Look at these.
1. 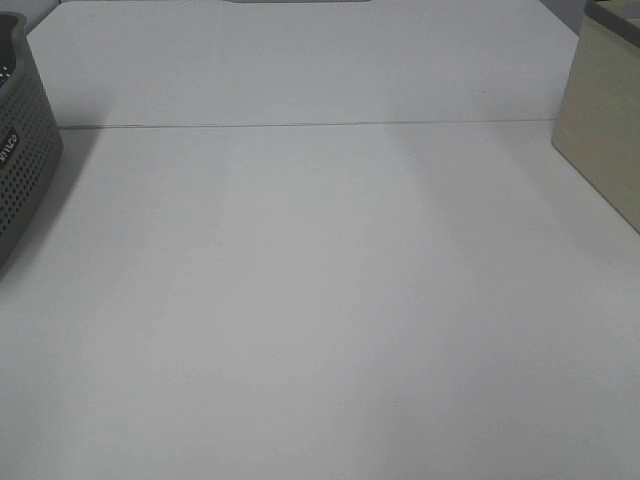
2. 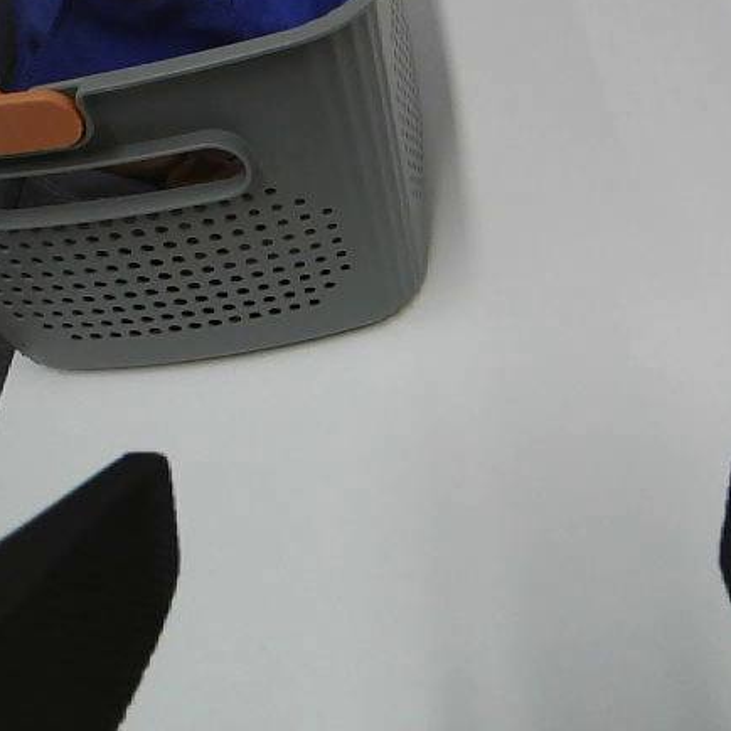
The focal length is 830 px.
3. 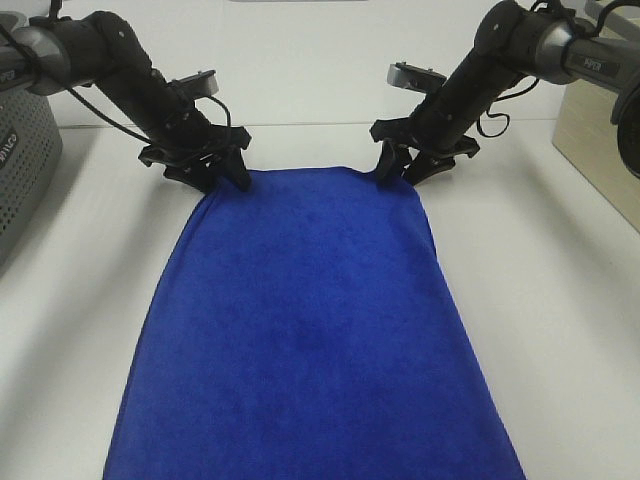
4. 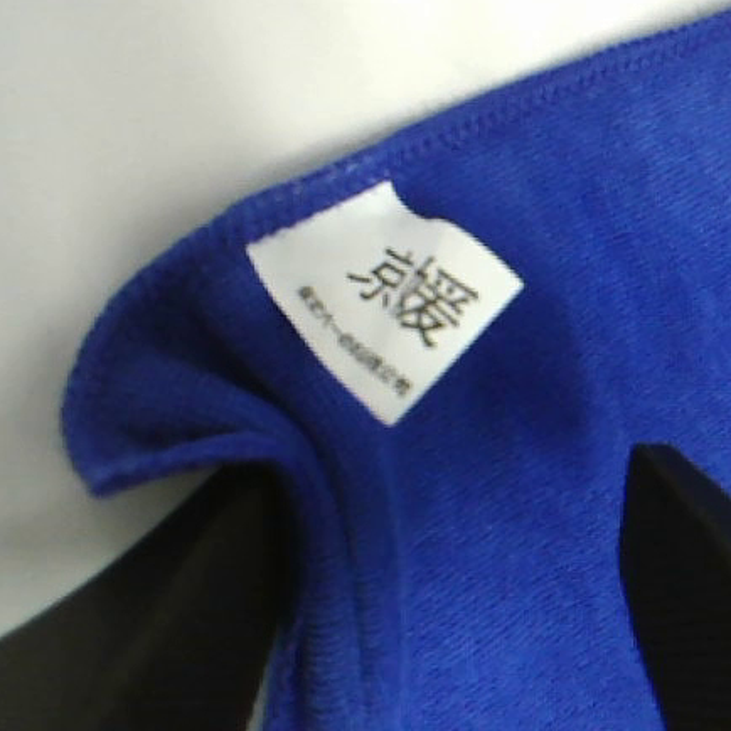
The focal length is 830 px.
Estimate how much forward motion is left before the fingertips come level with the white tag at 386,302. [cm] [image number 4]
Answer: 0.9
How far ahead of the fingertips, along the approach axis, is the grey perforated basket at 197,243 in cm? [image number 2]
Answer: 26.1
